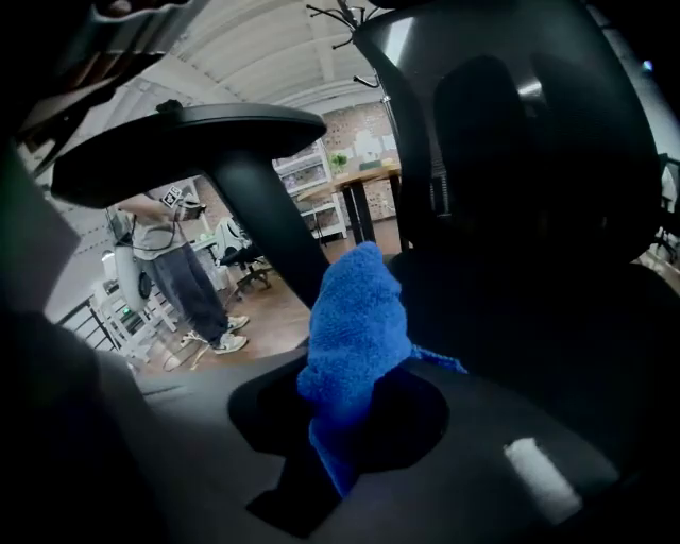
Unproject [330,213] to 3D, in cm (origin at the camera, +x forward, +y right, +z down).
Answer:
(261.2, -18.6, -95.5)

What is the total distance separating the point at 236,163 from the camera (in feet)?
0.38

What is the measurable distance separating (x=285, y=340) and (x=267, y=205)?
985 millimetres

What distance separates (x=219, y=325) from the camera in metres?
0.97

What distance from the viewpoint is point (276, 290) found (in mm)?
1553

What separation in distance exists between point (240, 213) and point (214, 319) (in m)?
1.21

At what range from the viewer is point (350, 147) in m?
2.47

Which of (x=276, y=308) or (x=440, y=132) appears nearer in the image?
(x=440, y=132)

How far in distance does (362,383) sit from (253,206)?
0.524 feet

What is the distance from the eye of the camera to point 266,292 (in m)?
1.58

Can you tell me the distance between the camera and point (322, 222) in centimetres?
266.1

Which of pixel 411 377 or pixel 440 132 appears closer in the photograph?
pixel 411 377

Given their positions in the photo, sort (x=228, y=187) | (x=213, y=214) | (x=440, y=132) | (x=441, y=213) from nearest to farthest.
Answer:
(x=228, y=187) < (x=440, y=132) < (x=441, y=213) < (x=213, y=214)

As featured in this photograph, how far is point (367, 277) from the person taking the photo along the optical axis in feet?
0.29

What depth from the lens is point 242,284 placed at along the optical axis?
1.79 meters

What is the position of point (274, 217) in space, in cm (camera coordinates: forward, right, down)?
(14.6, -6.6, -5.1)

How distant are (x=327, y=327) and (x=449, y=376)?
2.59 inches
